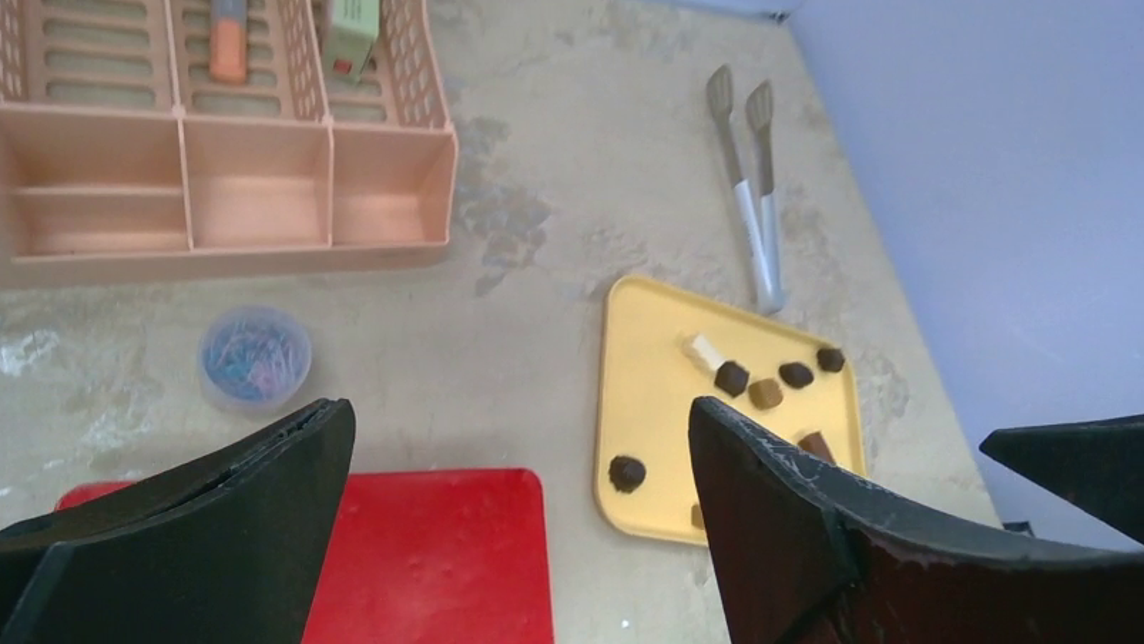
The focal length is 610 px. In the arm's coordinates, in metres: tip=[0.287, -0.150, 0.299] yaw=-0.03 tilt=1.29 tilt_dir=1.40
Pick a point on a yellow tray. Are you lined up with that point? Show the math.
Yellow tray: pixel (653, 381)
Where the gripper would land if it went straight down: (330, 518)
Offset right in the image: about 0.251 m
Offset up in the image: about 0.125 m
Image right, in the arm's axes = (cos(yaw), sin(yaw)) = (cos(-0.03), sin(-0.03)) = (1.000, -0.030)
Image up, in the arm's axes = (-sin(yaw), cos(yaw)) = (0.030, 1.000)
Move = offset right * image right + offset up * image up = 0.251 * (1.000, -0.030) + 0.125 * (0.030, 1.000) = (0.255, 0.117) m
Goal = tip + move = (0.287, -0.150) + (0.255, 0.117) = (0.542, -0.033) m
Length of the move = sqrt(0.255^2 + 0.117^2) = 0.281 m
Lined up (within 0.02 m)? 0.281 >= 0.02, so no
